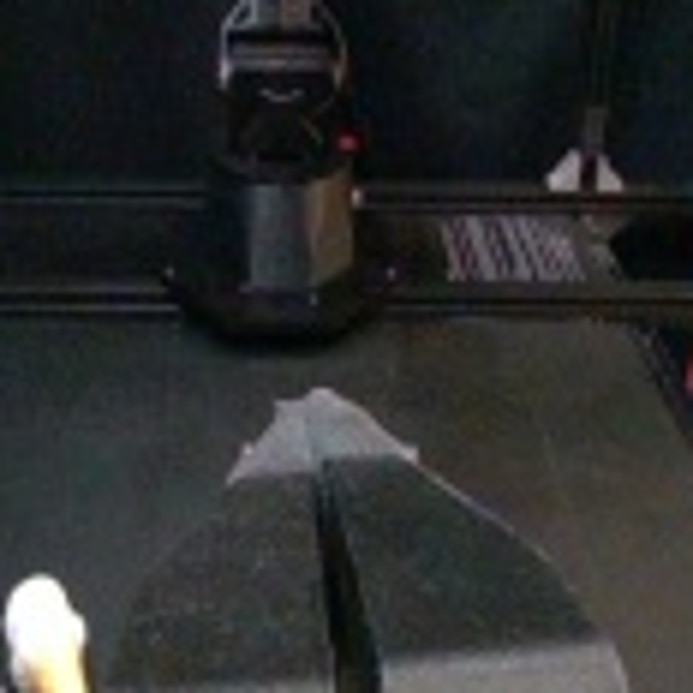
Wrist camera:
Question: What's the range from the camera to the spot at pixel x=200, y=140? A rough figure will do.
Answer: 104 cm

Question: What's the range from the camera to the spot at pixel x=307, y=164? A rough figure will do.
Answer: 78 cm

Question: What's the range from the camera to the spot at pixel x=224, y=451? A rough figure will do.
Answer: 69 cm

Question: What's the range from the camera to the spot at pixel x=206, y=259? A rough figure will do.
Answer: 84 cm

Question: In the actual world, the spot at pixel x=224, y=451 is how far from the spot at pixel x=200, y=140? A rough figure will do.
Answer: 43 cm

